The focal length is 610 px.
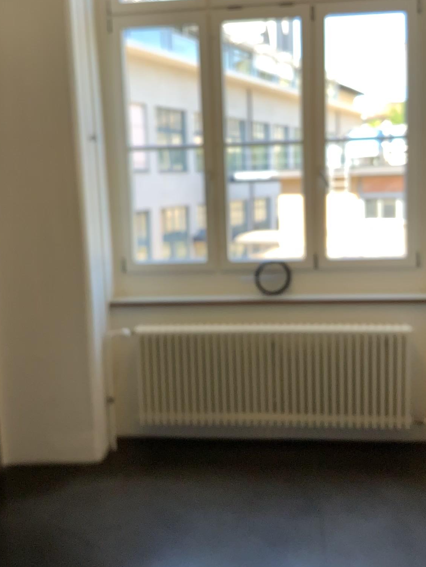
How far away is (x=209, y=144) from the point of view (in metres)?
3.75

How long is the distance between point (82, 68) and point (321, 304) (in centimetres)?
198

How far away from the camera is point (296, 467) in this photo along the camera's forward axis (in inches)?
135

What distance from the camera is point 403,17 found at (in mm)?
3528

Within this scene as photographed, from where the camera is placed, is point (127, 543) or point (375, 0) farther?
point (375, 0)

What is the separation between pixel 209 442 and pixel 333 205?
164 centimetres

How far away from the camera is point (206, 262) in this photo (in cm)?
392

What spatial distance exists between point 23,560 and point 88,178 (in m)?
2.02

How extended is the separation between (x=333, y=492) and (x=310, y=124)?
2077 millimetres

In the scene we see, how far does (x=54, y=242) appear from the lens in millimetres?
3440

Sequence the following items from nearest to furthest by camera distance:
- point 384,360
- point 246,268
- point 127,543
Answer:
1. point 127,543
2. point 384,360
3. point 246,268

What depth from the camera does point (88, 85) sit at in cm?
363

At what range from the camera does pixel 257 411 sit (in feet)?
12.2

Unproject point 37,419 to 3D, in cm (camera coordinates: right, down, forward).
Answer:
(-102, 79, 363)

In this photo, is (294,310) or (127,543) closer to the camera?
(127,543)

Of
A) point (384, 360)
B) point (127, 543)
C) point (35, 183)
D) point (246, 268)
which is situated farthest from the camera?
point (246, 268)

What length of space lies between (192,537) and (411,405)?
5.31ft

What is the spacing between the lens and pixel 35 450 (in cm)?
364

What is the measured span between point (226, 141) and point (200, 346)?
49.8 inches

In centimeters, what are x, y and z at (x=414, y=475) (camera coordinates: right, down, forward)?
(107, 102, 329)

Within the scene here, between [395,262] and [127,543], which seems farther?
[395,262]

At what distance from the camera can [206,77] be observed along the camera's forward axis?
12.0 ft

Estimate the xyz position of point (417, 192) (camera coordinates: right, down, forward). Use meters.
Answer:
(1.24, -0.55, 3.67)
